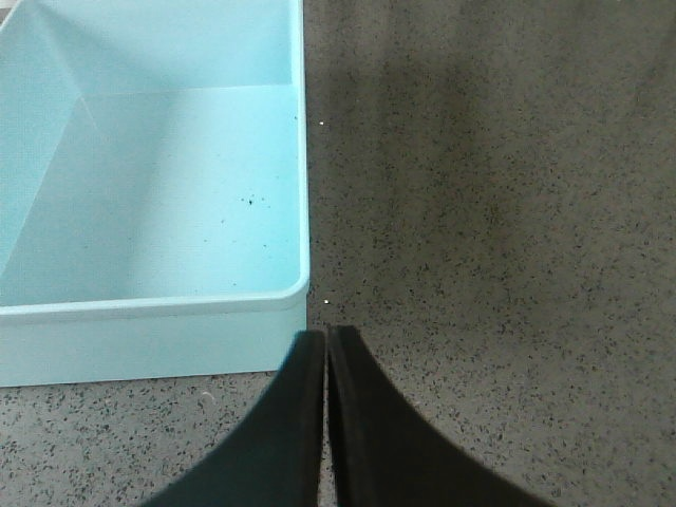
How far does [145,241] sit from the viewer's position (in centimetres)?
39.1

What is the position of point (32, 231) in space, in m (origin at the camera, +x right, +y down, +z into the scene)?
(-0.234, 0.001, 0.398)

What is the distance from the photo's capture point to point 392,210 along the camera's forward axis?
0.41 metres

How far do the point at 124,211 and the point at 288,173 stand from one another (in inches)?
5.25

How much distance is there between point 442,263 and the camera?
1.225 ft

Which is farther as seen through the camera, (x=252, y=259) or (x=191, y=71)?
(x=191, y=71)

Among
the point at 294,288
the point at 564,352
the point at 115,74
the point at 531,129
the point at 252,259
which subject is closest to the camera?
the point at 294,288

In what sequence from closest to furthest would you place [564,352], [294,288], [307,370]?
[307,370], [294,288], [564,352]

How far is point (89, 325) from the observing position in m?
0.25

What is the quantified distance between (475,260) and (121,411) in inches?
9.92

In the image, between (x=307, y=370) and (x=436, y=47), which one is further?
(x=436, y=47)

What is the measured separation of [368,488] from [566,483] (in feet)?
0.88

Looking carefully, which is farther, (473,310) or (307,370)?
(473,310)

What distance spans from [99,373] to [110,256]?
0.338 feet

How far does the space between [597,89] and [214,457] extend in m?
0.52

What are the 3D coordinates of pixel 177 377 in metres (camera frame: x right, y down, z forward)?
(-0.100, 0.092, 0.324)

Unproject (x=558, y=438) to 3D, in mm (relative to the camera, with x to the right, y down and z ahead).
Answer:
(124, 118, 295)

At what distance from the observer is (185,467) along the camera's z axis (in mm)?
292

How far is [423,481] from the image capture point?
63 mm

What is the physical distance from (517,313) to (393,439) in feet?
0.98

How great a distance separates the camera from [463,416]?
0.30 meters

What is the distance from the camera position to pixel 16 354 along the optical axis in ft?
0.91

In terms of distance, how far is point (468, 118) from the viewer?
472 mm
